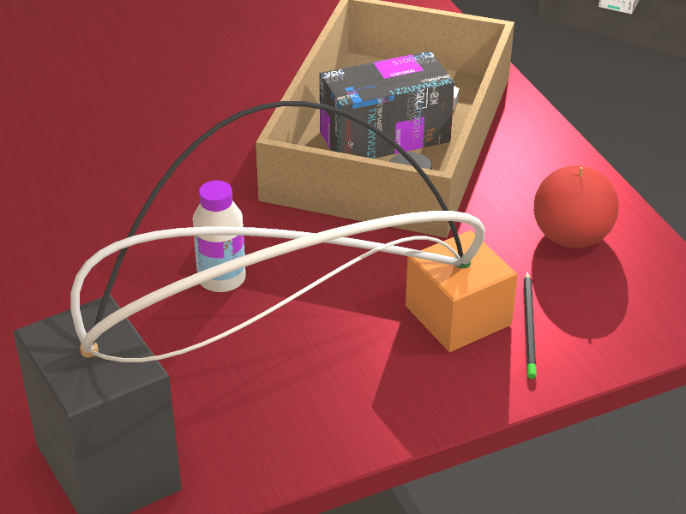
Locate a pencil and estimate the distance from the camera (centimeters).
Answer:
(529, 327), 130.6 centimeters

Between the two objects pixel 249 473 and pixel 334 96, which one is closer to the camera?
pixel 249 473

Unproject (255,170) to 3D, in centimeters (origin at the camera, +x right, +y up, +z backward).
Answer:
(-9.2, 9.2, -149.8)

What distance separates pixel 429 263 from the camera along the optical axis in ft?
4.211

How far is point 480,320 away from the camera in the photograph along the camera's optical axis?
1286 millimetres

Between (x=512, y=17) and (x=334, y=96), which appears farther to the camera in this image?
(x=512, y=17)

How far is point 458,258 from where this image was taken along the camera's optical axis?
127.2cm

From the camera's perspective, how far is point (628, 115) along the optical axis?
262.0 cm

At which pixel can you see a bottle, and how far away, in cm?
(219,246), 131.5 cm

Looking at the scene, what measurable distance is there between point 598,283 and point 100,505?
529mm

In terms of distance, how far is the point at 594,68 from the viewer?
273.7 cm

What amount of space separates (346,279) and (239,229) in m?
0.266

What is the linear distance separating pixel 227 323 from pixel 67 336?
0.238 m

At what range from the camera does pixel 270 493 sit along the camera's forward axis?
45.93 inches

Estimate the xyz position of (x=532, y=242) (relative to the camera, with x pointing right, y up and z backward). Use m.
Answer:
(0.190, 0.014, -1.409)

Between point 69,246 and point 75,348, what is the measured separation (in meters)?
0.322

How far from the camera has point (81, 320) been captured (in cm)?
108.3

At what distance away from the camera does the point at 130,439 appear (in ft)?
3.599
